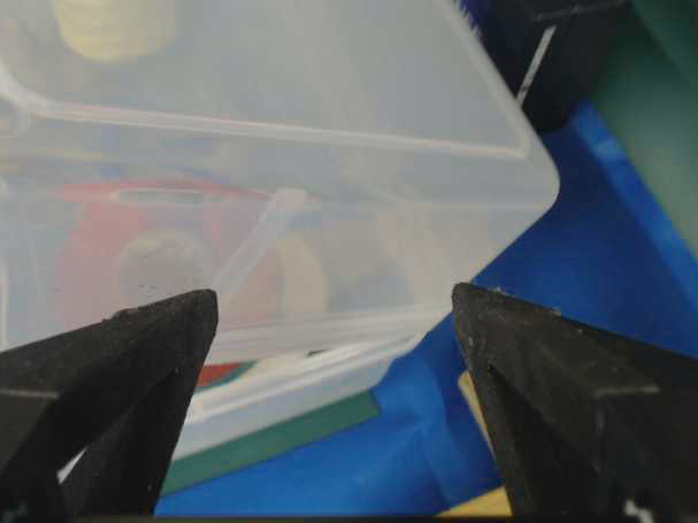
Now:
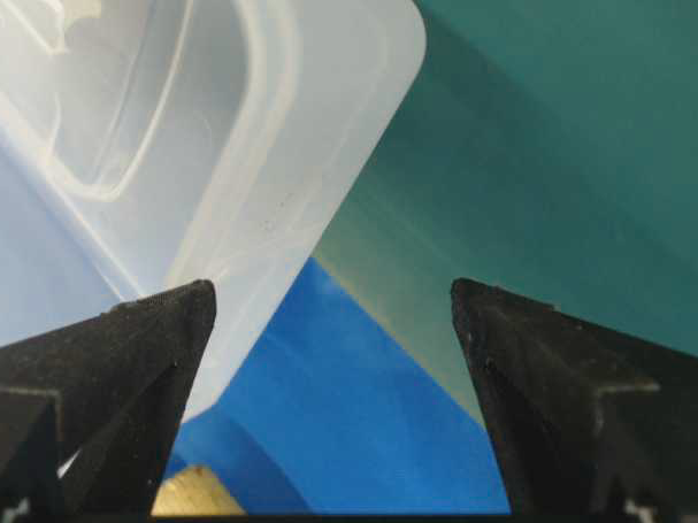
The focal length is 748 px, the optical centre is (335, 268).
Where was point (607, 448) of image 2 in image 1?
on the gripper
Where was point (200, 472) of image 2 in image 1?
hidden
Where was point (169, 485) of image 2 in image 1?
hidden
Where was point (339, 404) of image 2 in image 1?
hidden
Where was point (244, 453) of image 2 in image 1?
hidden
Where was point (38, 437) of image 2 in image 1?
on the gripper
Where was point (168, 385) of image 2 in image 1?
on the gripper
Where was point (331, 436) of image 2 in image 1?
hidden
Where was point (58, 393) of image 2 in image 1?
on the gripper
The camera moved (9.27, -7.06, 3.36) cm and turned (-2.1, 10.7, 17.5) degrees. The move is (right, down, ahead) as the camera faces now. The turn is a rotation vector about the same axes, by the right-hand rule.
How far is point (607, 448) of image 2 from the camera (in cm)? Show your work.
In image 1: it moves with the camera, so can't triangulate
Estimated depth ≈ 8.6 cm
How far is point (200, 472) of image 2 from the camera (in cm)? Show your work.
In image 1: hidden, so can't triangulate
Estimated depth ≈ 29.4 cm
